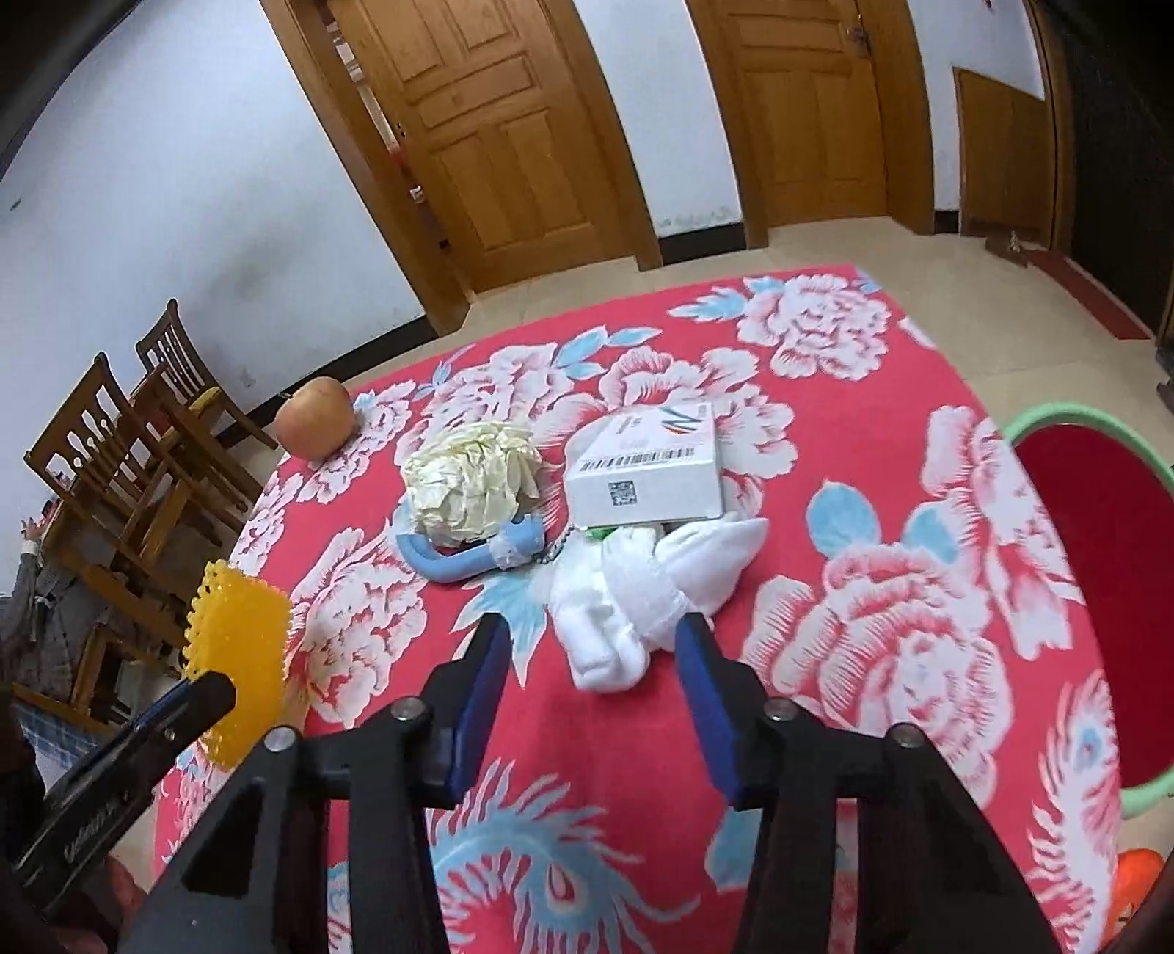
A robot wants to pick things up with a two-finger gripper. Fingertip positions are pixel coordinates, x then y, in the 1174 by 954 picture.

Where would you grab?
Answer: [[394, 551], [546, 450]]

